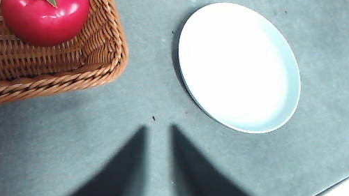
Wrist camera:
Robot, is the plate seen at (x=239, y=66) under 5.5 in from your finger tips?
No.
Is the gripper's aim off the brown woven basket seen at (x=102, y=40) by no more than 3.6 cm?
No.
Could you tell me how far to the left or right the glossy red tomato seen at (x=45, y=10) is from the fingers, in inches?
4 left
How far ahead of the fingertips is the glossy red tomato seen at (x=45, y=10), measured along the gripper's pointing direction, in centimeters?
18
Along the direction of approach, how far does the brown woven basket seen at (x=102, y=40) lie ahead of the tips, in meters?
0.22
